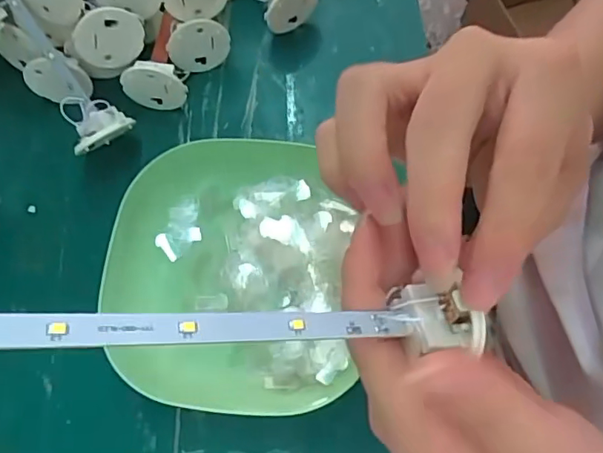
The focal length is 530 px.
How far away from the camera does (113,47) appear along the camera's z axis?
30.9 cm

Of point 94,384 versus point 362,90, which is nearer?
point 362,90

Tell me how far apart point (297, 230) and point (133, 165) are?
117 millimetres

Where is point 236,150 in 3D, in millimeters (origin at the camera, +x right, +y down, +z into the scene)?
(-37, -43, 300)

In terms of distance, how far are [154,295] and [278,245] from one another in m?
0.072

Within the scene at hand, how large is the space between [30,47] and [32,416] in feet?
0.714

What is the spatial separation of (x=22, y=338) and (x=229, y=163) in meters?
0.189

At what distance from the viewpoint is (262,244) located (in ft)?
0.958

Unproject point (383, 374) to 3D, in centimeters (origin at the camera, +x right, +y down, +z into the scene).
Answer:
(2.7, 4.9, 17.5)

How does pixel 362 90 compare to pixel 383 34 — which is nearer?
pixel 362 90

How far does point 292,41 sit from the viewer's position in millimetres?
358

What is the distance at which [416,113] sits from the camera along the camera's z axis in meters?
0.167

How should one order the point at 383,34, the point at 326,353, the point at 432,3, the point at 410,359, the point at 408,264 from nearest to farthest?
the point at 410,359, the point at 408,264, the point at 326,353, the point at 383,34, the point at 432,3

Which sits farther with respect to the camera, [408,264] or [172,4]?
[172,4]

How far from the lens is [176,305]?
0.942 feet

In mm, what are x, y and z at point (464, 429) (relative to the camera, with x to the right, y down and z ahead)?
(50, 63, 165)

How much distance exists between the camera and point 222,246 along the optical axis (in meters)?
0.302

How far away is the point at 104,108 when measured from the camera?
1.001ft

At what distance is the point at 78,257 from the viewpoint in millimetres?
309

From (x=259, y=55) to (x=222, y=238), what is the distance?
13.4 cm

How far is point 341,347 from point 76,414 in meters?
0.143

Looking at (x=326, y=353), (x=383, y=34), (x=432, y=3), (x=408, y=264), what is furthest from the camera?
(x=432, y=3)

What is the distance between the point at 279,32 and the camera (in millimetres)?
356
